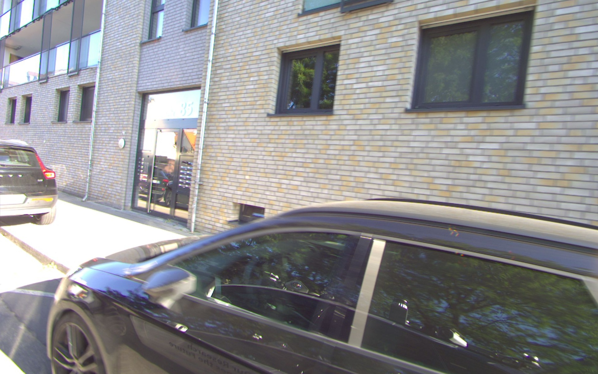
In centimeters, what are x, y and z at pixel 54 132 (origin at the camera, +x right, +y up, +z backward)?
(-946, 231, -1182)

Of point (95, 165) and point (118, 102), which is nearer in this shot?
point (118, 102)

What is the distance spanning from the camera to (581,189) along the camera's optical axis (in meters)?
3.42

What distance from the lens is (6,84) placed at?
1603 cm

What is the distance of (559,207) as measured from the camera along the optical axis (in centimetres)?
351

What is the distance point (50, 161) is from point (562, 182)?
15.3 m

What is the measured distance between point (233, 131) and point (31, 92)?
12.8 metres

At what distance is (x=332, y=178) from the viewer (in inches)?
201

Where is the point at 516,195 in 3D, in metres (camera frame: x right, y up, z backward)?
(2.63, 0.00, -3.73)

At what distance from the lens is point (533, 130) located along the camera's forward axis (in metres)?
3.68

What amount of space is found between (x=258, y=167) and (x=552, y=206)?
4.54 metres

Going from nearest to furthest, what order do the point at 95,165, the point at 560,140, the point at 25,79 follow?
1. the point at 560,140
2. the point at 95,165
3. the point at 25,79

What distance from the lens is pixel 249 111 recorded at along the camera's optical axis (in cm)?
622

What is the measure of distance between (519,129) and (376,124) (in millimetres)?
1830

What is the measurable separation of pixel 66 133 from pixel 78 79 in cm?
192

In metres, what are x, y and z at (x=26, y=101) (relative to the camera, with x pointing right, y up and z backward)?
(-12.75, 4.22, -14.30)

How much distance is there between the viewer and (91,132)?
9830 mm

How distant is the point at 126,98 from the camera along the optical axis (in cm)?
892

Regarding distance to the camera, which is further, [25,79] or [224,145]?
[25,79]

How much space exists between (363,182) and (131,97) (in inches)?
295

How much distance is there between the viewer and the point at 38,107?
508 inches

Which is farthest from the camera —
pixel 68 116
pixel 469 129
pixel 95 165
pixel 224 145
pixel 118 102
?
pixel 68 116

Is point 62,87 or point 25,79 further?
point 25,79
